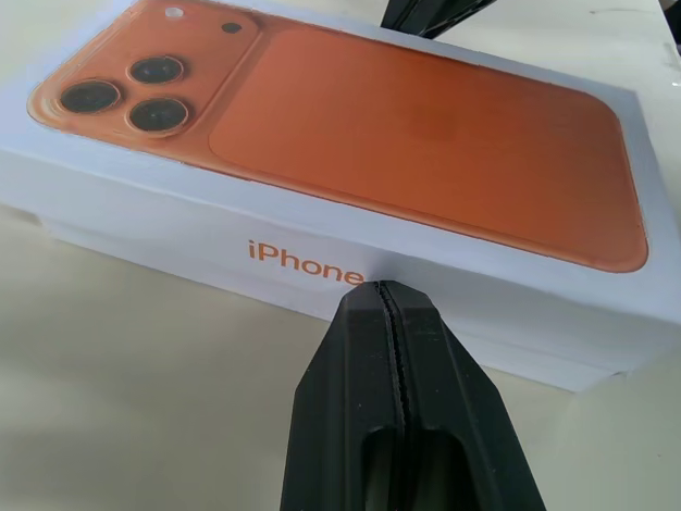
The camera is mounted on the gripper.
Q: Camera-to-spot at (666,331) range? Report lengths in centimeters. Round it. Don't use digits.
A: Nine centimetres
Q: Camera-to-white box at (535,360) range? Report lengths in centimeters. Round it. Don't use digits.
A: Eleven centimetres
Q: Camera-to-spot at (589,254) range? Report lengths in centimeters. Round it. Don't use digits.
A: Nine centimetres
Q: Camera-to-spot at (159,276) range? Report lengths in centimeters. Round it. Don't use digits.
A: Thirteen centimetres
